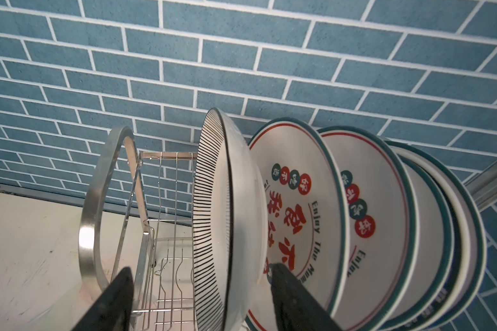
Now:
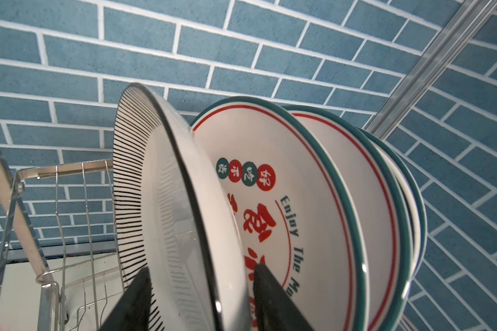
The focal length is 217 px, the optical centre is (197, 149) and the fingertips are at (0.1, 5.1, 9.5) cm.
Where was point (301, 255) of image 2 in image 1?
[318, 248]
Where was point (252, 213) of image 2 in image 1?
[291, 211]
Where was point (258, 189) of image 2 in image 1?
[298, 192]
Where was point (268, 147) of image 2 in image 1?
[305, 161]
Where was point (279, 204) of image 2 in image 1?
[310, 206]
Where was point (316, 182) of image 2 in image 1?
[331, 194]
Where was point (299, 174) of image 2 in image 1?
[326, 186]
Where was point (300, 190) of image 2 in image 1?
[325, 198]
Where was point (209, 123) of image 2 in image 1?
[269, 135]
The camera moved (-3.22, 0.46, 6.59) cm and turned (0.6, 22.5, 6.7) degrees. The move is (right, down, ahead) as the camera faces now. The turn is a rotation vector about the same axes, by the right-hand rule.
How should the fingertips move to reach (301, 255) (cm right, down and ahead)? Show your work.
Match in image 1: (318, 248)
Lens distortion: small
With the camera's turn undone = (318, 248) rotated by (-0.6, -22.5, -6.7) degrees = (232, 229)
Parallax in x = 232 - 301 = -69 px
Pixels from centre = 232 - 197 = 35 px
Depth = (focal length * move right - pixels from centre * move ahead) / parallax = (217 * (-3.22) - 35 * 6.59) / (-69) = (-698.74 - 230.65) / (-69) = -929.39 / (-69) = 13.5 cm
Right of the camera: about 6.4 cm
Down from the camera: about 6.1 cm
From the fingertips = (right, down, depth) - fingertips = (6.4, 6.1, 13.5) - (0.1, 5.1, 9.5) = (6.3, 1.0, 4.0) cm
Between the fingers? no
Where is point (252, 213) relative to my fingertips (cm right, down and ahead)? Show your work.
Match in image 1: (291, 211)
Lens distortion: small
With the camera's turn undone = (291, 211) rotated by (-0.6, -22.5, -6.7) degrees = (207, 202)
Parallax in x = 207 - 252 = -45 px
Pixels from centre = 207 - 197 = 10 px
Depth = (focal length * move right - pixels from centre * move ahead) / parallax = (217 * (-3.22) - 10 * 6.59) / (-45) = (-698.74 - 65.9) / (-45) = -764.64 / (-45) = 17.0 cm
Right of the camera: about 4.3 cm
Down from the camera: about 4.7 cm
From the fingertips = (right, down, depth) - fingertips = (4.3, 4.7, 17.0) - (0.1, 5.1, 9.5) = (4.2, -0.4, 7.5) cm
Between the fingers? no
